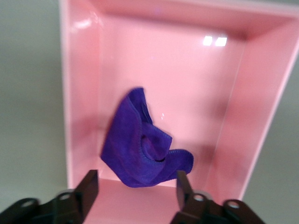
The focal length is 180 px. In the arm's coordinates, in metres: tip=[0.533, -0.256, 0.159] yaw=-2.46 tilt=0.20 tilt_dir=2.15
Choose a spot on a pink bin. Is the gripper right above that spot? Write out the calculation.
Pink bin: at (224, 154)
Spot straight below the gripper: (144, 121)
Offset right in the picture ≈ 0.134 m
Offset up in the picture ≈ -0.056 m
Picture right, in the arm's axes = (cos(yaw), sin(yaw)) = (cos(-2.46), sin(-2.46)) = (-0.777, -0.630)
Picture up, in the arm's axes = (-sin(yaw), cos(yaw)) = (0.630, -0.777)
Move = offset right · picture right + offset up · picture up = 0.134 · (-0.777, -0.630) + (-0.056) · (0.630, -0.777) = (-0.139, -0.041) m
New position = tip + move = (0.533, -0.256) + (-0.139, -0.041) = (0.394, -0.297) m
Length of the move = √((-0.139)² + (-0.041)²) = 0.145 m
Lined up (within 0.02 m)? 0.145 ≥ 0.02, so no
